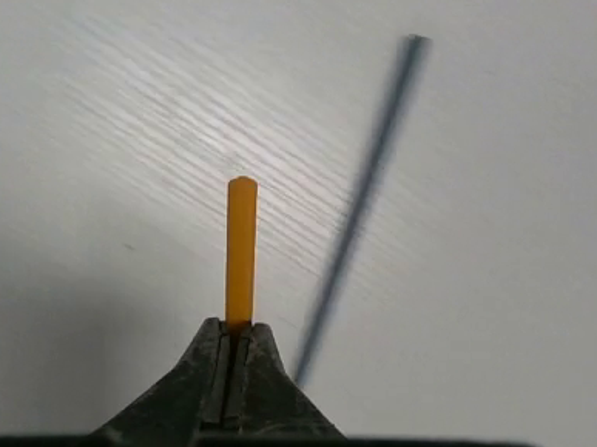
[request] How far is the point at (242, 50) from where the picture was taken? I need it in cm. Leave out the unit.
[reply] 24.3
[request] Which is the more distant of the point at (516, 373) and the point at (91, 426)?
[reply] point at (516, 373)
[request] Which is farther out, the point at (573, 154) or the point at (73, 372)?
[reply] point at (573, 154)
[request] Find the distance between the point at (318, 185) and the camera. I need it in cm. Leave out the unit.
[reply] 25.3
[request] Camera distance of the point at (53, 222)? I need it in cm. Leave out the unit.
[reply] 22.5
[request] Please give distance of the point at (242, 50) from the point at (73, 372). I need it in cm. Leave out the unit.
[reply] 14.3
